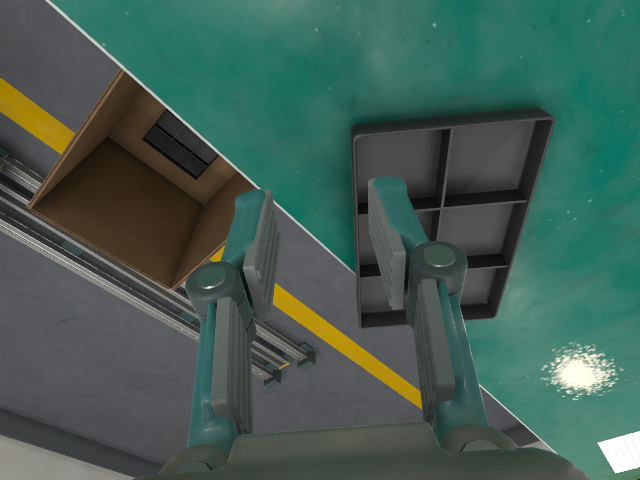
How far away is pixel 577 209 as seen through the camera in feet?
0.87

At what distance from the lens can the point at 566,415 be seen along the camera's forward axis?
44.8 centimetres

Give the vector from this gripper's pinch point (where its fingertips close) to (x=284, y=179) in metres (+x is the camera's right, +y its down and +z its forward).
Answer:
(-0.024, -0.036, 0.108)

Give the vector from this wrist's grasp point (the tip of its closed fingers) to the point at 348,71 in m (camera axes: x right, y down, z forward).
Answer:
(0.014, -0.089, 0.069)

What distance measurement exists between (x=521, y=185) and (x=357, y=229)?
11.0 cm

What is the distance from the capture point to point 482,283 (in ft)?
1.00

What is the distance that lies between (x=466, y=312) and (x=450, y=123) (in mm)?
170

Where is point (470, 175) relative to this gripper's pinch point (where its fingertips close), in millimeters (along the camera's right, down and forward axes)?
(96, -39, 108)

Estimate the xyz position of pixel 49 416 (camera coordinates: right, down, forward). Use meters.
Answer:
(-1.321, 0.862, 1.843)

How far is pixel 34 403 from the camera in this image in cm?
176.8

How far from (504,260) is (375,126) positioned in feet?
0.48

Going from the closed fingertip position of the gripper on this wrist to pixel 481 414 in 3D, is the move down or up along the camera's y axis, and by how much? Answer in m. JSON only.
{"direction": "down", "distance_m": 0.038}

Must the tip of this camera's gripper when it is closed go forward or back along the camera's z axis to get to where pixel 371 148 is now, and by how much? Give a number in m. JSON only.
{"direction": "forward", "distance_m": 0.094}

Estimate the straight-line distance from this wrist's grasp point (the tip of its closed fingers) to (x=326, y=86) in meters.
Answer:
0.11

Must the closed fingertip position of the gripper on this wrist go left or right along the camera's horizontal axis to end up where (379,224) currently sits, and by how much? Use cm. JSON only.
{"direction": "right", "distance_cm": 1.8}

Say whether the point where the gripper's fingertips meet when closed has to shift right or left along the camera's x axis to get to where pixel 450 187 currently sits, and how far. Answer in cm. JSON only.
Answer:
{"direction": "right", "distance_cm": 8.5}

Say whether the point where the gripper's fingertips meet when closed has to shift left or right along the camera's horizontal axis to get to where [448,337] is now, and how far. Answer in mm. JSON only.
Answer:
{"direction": "right", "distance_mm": 27}

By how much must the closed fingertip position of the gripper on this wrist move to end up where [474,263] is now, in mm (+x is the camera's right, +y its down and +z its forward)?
(113, 20, 143)

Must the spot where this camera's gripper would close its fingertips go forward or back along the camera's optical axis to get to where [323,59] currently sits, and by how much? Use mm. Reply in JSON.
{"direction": "forward", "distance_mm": 65}

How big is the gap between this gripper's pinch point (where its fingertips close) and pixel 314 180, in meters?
0.12
